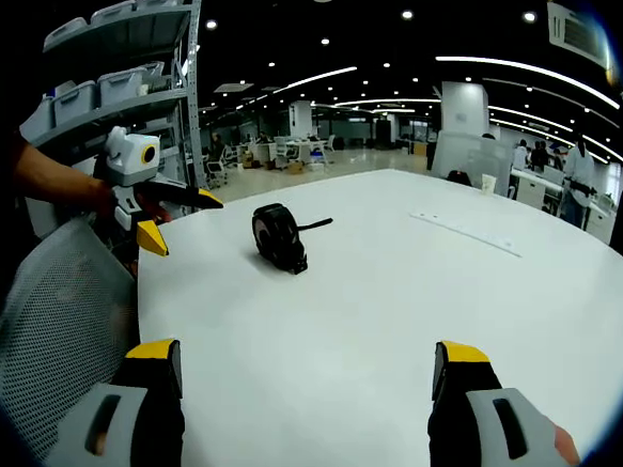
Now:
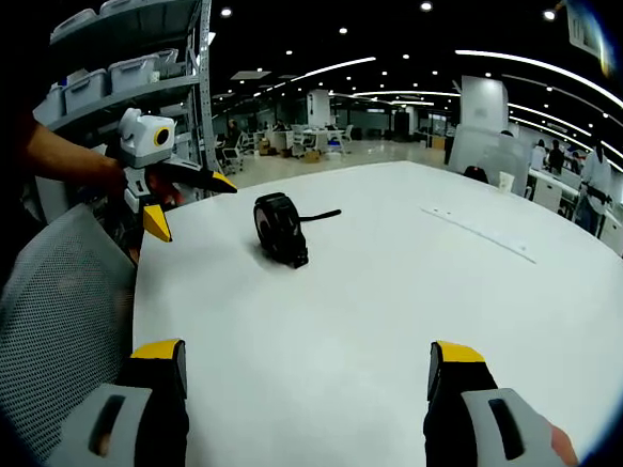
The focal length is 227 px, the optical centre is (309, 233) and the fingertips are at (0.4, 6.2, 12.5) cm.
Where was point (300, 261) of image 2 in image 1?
[300, 267]
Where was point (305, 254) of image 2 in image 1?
[305, 260]
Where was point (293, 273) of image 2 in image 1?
[292, 279]
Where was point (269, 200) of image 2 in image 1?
[268, 210]
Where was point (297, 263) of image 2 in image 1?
[297, 269]
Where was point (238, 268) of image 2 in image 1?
[238, 277]
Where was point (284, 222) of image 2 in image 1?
[284, 231]
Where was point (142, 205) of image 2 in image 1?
[135, 221]
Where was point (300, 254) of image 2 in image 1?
[300, 261]
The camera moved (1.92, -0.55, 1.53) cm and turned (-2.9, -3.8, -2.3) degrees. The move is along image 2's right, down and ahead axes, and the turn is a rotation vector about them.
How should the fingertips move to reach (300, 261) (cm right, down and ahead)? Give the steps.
Match in image 1: (300, 267)
Lens distortion: small
Without the rotation = (300, 267) rotated by (2.9, 3.8, 2.3) degrees = (314, 255)
Shift in x = 314 - 300 = 14 px
Pixels from centre = 314 - 309 = 5 px
Depth = (focal length * move right - pixels from centre * move ahead) / shift = (227 * 1.92 - 5 * 1.53) / 14 = (435.84 - 7.65) / 14 = 428.19 / 14 = 30.6 cm
Right of the camera = (x - centre x) * depth / focal length = (300 - 309) * 30.6 / 227 = -1.2 cm
Down from the camera = (y - centre y) * depth / focal length = (261 - 233) * 30.6 / 227 = 3.8 cm
Offset = (right, down, depth) - fingertips = (-1.2, 3.8, 30.6) - (0.4, 6.2, 12.5) = (-1.6, -2.4, 18.1) cm
Would the fingertips close on that exact spot? no
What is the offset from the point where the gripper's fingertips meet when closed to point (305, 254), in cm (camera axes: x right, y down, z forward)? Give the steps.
Match in image 1: (305, 260)
Lens distortion: small
Without the rotation = (305, 260) rotated by (2.9, 3.8, 2.3) degrees = (319, 249)
Shift in x = 319 - 305 = 14 px
Pixels from centre = 319 - 309 = 10 px
Depth = (focal length * move right - pixels from centre * move ahead) / shift = (227 * 1.92 - 10 * 1.53) / 14 = (435.84 - 15.3) / 14 = 420.54 / 14 = 30.0 cm
Right of the camera = (x - centre x) * depth / focal length = (305 - 309) * 30.0 / 227 = -0.5 cm
Down from the camera = (y - centre y) * depth / focal length = (254 - 233) * 30.0 / 227 = 2.8 cm
Offset = (right, down, depth) - fingertips = (-0.5, 2.8, 30.0) - (0.4, 6.2, 12.5) = (-0.9, -3.4, 17.5) cm
Would the fingertips close on that exact spot? no
